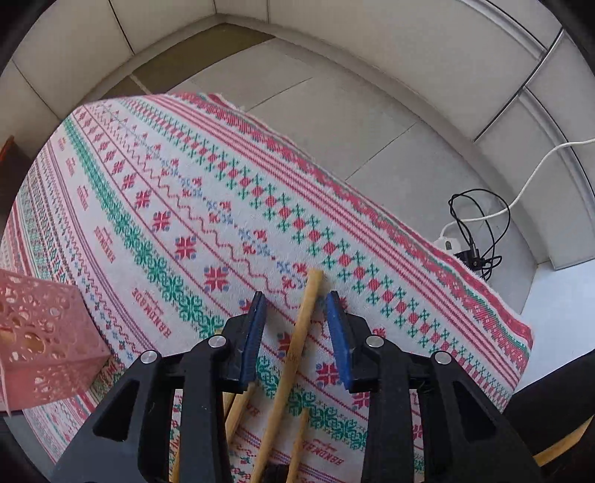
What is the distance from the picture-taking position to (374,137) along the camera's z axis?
1.520 ft

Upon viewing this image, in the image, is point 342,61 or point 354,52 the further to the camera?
point 342,61

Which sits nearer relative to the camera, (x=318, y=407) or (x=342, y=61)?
(x=318, y=407)

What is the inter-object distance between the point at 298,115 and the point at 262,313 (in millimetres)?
493

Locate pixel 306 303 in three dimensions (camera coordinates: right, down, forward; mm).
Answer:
(5, 32, 120)

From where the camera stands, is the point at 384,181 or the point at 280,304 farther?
the point at 384,181

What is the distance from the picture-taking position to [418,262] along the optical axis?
0.428 feet

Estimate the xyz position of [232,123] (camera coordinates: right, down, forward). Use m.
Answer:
(-0.051, -0.094, 0.159)

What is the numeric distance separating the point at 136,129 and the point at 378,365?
25.3 centimetres

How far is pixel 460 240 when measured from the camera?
401mm

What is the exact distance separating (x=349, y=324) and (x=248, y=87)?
2.072ft

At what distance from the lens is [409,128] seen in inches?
18.80

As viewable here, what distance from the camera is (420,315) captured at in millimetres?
120

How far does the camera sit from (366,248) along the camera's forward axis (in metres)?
0.13

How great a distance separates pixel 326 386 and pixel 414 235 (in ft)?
0.40

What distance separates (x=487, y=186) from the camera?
1.455ft

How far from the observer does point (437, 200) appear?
42.8 centimetres
